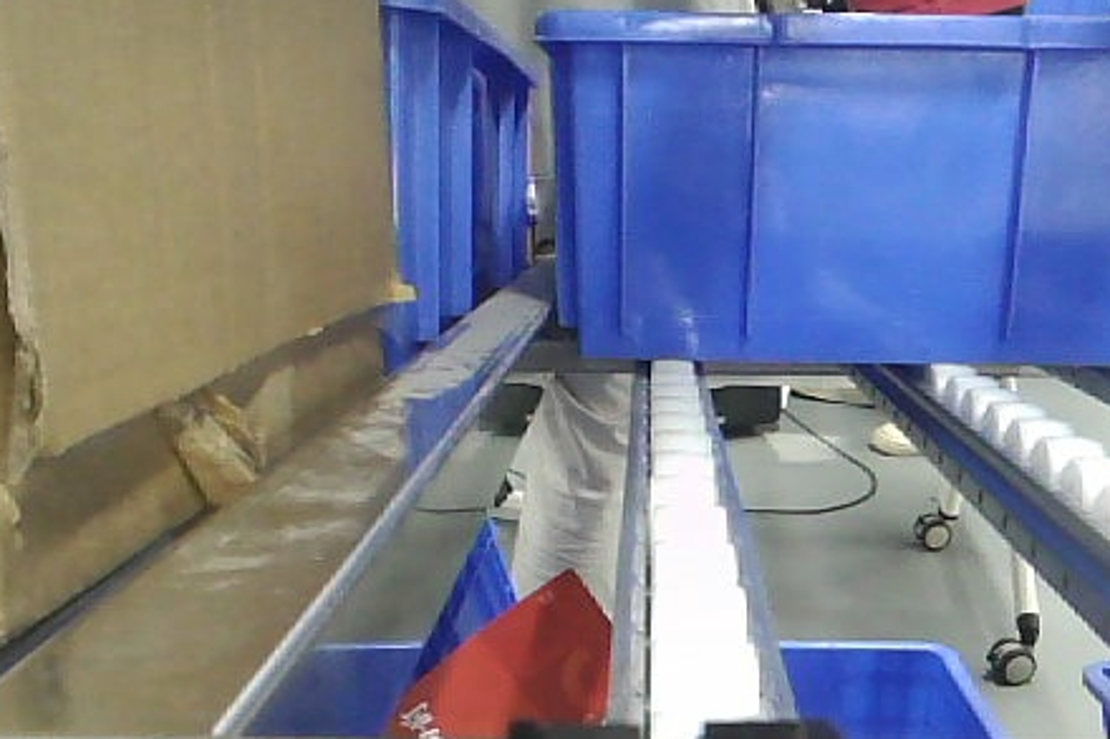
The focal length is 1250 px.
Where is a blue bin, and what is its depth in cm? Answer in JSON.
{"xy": [889, 182], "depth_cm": 64.0}
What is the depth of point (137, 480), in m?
0.31
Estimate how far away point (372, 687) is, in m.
0.29
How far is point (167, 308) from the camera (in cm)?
29.9
